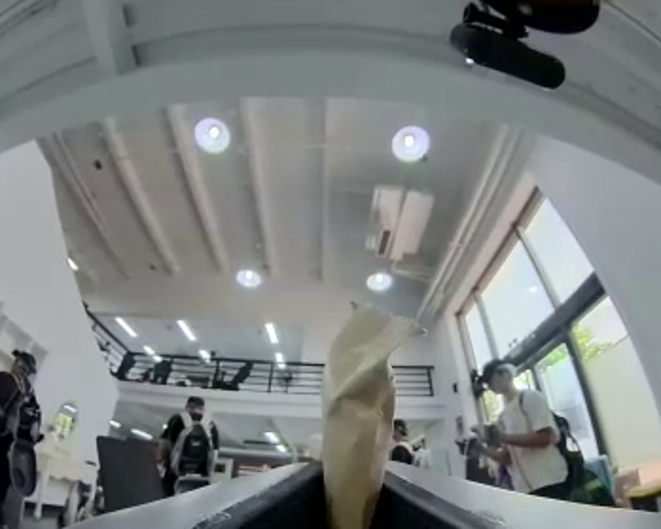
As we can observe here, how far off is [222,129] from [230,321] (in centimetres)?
475.6

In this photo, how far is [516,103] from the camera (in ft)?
4.058

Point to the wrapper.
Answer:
(360, 410)

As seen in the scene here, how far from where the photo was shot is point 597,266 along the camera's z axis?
7.495ft

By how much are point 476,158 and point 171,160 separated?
5.806m

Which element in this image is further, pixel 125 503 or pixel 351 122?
pixel 351 122

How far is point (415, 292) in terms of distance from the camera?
7.534 m

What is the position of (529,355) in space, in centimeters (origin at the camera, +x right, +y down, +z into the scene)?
(293.2, 123.0, 354.5)

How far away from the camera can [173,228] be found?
22.062ft

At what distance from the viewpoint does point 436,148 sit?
16.013ft

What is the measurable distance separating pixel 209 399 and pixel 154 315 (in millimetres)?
3063

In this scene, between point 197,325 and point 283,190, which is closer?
point 283,190

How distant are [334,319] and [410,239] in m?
2.976

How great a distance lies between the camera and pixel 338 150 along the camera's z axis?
205.71 inches

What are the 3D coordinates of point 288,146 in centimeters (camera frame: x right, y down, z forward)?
(-76.7, -220.0, 531.1)

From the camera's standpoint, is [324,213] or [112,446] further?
[324,213]

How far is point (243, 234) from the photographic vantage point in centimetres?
694.0

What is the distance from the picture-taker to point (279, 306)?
24.561ft
